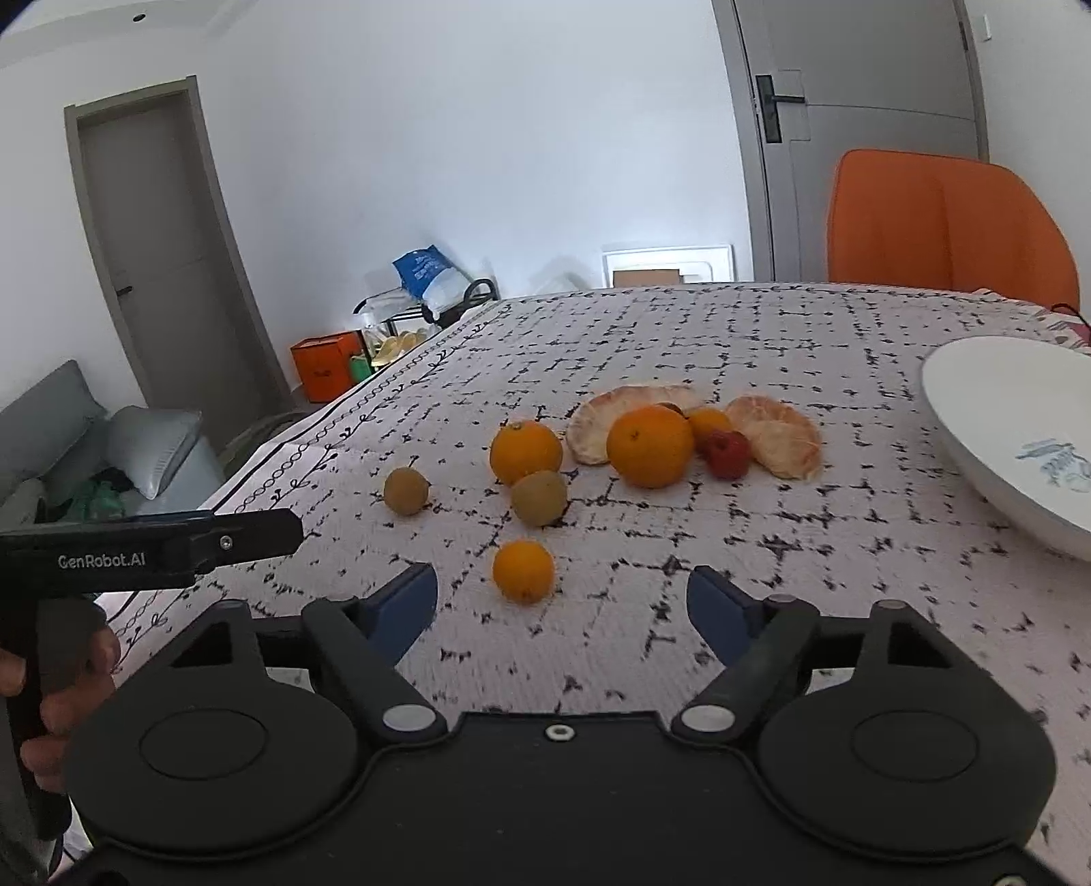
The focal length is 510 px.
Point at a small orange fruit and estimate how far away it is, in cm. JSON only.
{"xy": [649, 444], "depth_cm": 23.5}
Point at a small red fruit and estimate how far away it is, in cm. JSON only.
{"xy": [729, 456], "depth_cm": 23.6}
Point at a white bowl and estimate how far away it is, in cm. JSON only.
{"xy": [997, 444], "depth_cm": 20.2}
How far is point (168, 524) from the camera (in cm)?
13.4
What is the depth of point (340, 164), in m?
1.866
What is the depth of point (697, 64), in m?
1.248
